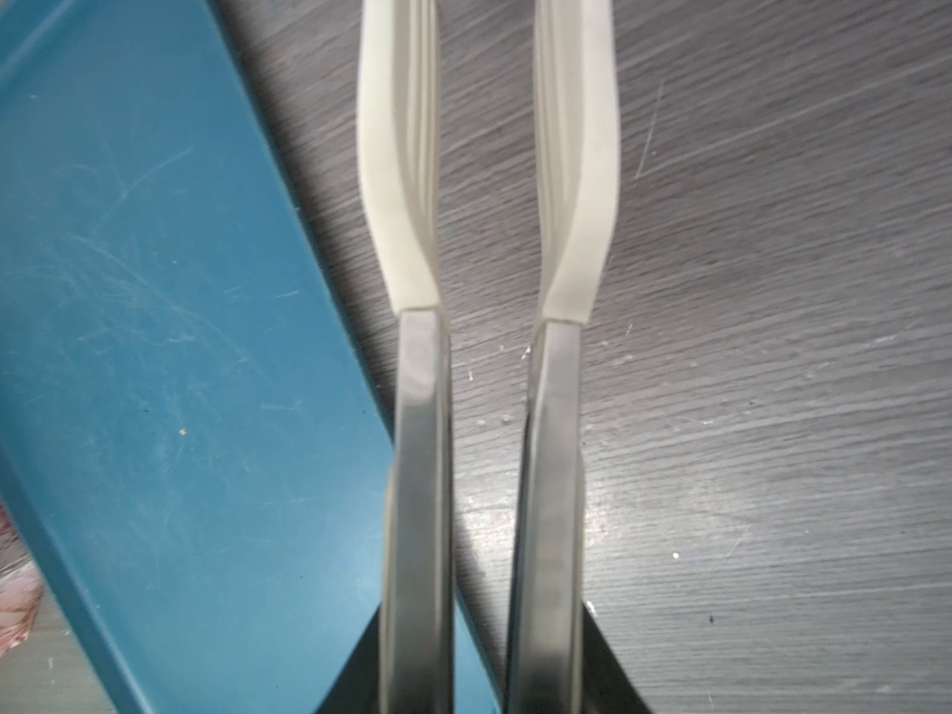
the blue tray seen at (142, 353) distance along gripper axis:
11.9 centimetres
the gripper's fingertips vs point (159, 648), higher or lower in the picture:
higher
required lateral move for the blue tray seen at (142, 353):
left
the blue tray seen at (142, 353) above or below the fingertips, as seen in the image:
above
